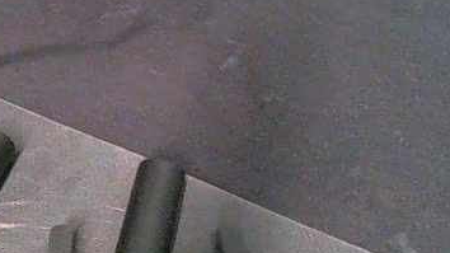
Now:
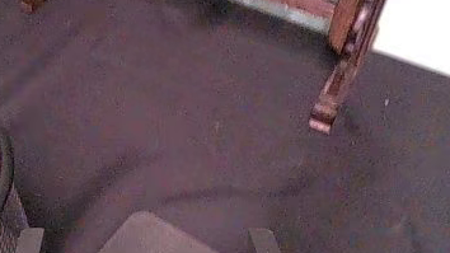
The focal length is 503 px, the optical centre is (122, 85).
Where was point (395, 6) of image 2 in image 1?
out of view
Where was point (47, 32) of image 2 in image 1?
out of view
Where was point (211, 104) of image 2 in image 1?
out of view
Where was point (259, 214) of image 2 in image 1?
[86, 68]
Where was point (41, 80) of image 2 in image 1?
out of view
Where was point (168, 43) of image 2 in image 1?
out of view
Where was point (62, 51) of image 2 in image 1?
out of view
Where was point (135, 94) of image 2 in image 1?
out of view
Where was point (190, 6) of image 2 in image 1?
out of view
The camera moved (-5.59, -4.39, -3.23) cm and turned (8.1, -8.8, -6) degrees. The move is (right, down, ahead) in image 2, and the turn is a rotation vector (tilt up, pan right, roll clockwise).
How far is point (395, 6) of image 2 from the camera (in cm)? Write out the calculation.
Match in image 1: out of view, so can't triangulate
Estimated depth ~ 34.2 cm
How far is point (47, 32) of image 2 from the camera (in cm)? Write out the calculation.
Match in image 1: out of view, so can't triangulate
Estimated depth ~ 40.2 cm
